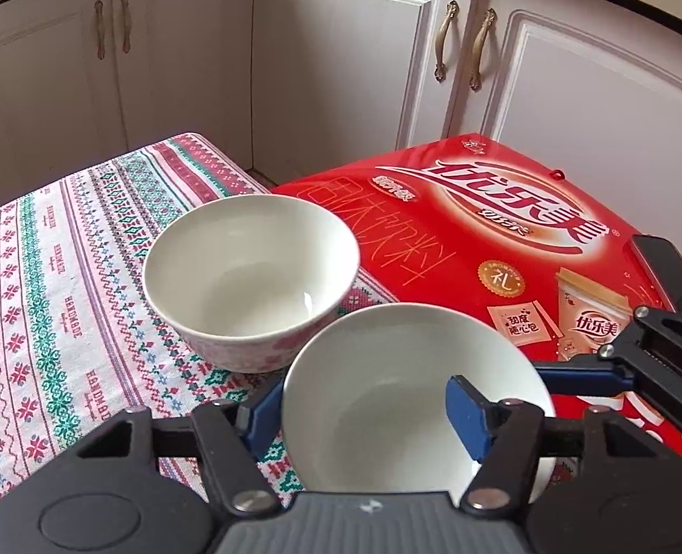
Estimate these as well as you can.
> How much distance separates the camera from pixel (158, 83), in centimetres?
Approx. 83.1 cm.
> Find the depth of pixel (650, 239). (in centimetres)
Approx. 35.1 cm.
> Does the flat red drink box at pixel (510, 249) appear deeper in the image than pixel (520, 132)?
No.
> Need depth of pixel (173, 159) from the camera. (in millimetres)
Approx. 372 mm.
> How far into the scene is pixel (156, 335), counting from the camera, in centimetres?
Approx. 22.1 cm.
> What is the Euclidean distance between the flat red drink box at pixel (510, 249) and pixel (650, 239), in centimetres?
Approx. 20.3 cm.
